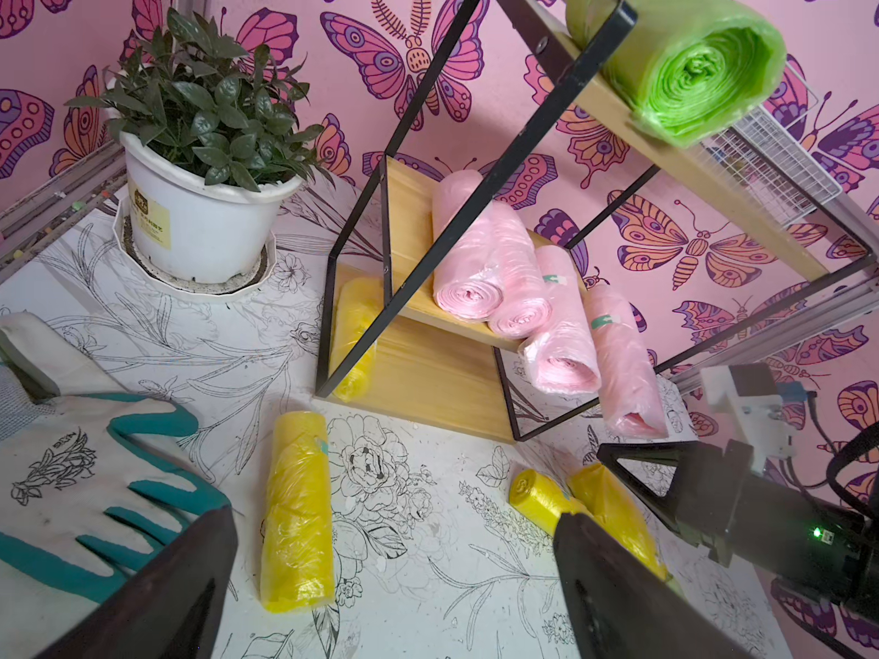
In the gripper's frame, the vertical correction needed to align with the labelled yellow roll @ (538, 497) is 11 inches down.
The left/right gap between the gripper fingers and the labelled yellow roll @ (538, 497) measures 6 inches right.
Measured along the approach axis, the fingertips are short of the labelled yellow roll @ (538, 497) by 9 inches.
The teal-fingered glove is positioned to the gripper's left.
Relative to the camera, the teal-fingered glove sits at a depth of 10 inches.
